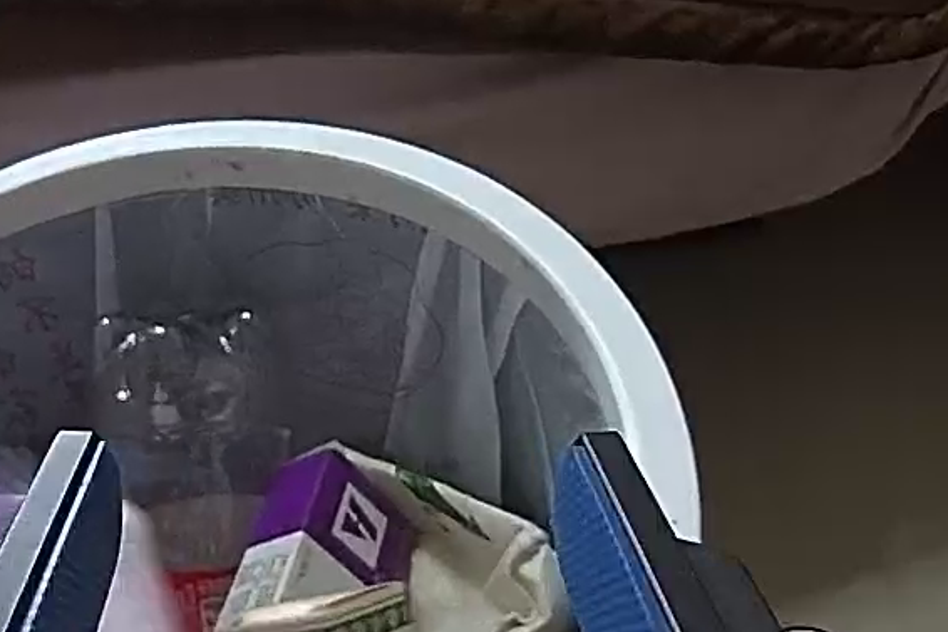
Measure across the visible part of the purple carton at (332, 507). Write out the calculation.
Actual size ≈ 4.0 cm
Edges: (271, 483), (414, 539)
Size in pixels = √((414 - 271)² + (539 - 483)²) = 154 px
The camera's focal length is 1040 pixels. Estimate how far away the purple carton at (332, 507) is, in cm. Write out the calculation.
Distance from the camera = focal length · actual size / size in pixels = 1040 · 4.0 / 154 = 27.0 cm
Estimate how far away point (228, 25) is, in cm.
50.2
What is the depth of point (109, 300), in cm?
30.6
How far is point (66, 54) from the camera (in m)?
0.50
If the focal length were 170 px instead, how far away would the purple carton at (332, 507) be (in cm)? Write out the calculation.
Distance from the camera = focal length · actual size / size in pixels = 170 · 4.0 / 154 = 4.4 cm
